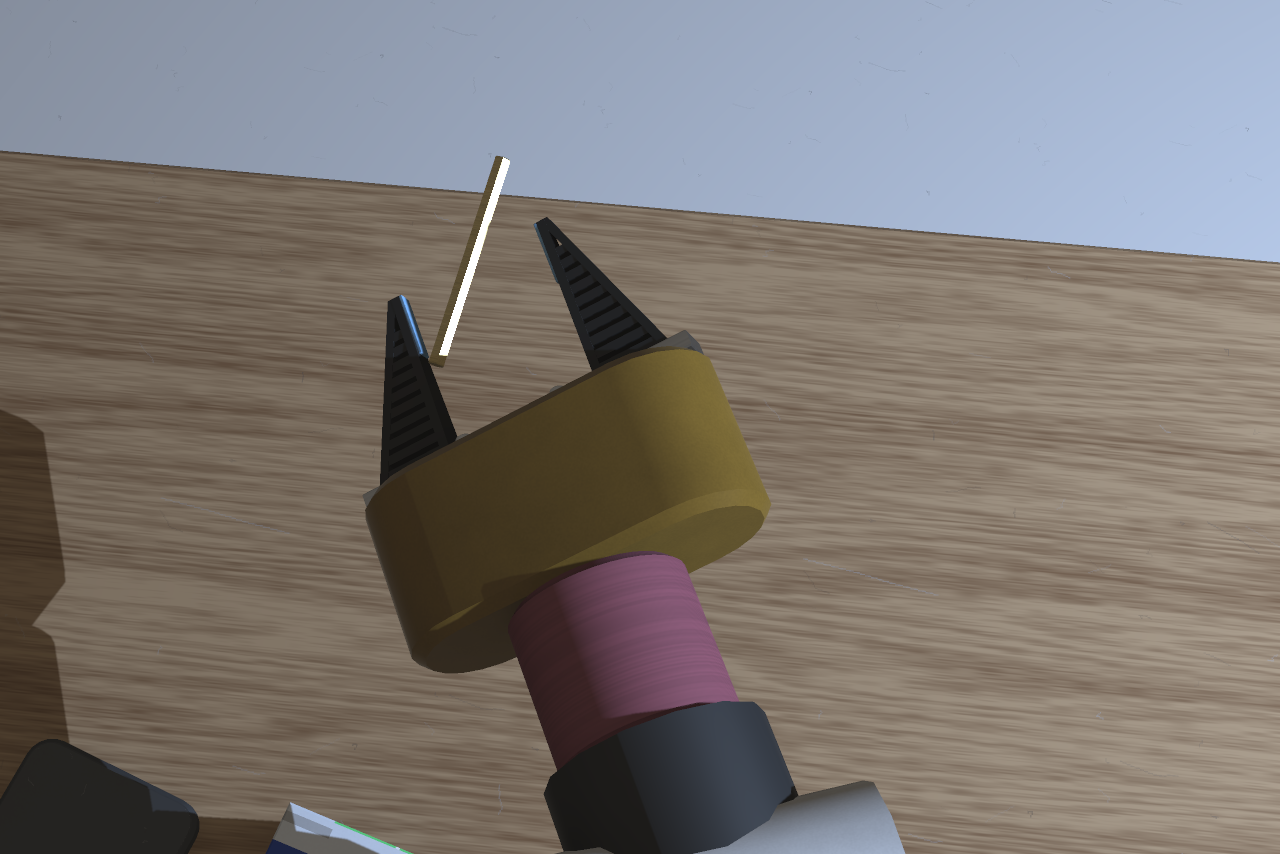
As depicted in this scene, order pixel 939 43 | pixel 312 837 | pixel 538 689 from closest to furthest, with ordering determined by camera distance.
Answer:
1. pixel 538 689
2. pixel 312 837
3. pixel 939 43

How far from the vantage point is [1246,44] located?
5.564 ft

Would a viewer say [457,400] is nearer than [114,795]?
No

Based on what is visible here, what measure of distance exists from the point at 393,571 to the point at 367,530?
6.43 inches

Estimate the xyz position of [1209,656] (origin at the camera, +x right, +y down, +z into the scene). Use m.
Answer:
(0.215, 0.087, 0.801)

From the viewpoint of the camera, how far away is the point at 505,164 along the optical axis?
71.3 centimetres

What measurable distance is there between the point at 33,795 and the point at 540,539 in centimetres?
25.8

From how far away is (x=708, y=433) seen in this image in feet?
2.104

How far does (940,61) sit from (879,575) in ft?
3.141

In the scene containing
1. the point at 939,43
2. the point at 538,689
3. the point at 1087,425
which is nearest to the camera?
the point at 538,689

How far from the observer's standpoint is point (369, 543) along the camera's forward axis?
0.821m

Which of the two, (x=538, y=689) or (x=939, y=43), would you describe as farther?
(x=939, y=43)

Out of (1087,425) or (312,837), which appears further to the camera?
(1087,425)

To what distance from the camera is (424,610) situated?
0.649m

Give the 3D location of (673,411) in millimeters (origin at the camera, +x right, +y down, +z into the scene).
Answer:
(10, -5, 642)

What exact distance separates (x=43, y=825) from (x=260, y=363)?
0.650ft

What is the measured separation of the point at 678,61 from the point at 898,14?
183 mm

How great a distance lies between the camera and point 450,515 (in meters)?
0.653

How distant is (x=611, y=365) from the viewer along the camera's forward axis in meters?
0.650

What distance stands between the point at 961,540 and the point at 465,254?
0.237m

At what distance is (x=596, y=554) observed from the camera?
2.083ft

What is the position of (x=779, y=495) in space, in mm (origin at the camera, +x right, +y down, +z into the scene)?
(54, 27, 826)

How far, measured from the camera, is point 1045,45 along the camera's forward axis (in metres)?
1.697
